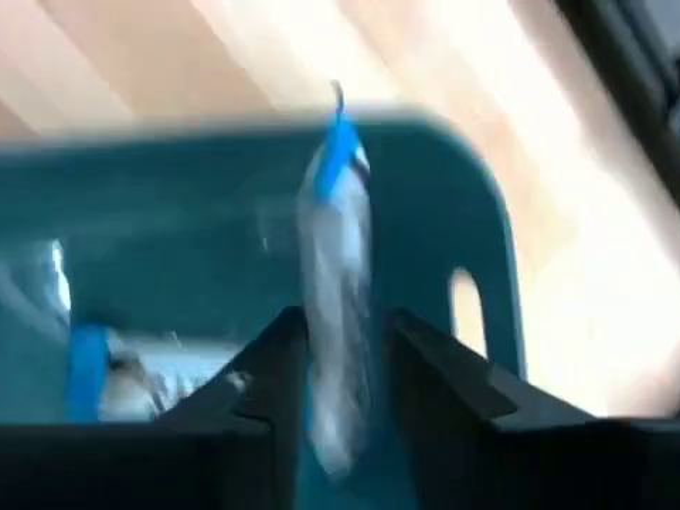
Input: What's the depth of the blue-and-white bar @ [335, 269] in this frame in millimetres? Digits only.
Output: 100
Input: Distance of the teal bin @ [483, 213] from the lens in millimetres? Digits only.
Output: 131
Input: Taking depth into account, what's the distance between the teal bin @ [483, 213] and the blue-and-white bar @ [335, 269] in millimetres? Digits only.
Output: 53
Input: Is the spot at pixel [282, 417] further away from the camera than the spot at pixel [152, 411]?
Output: no
Input: What's the z-distance of the spot at pixel [136, 282] from the camera in millimetres? Digits only.
Output: 167
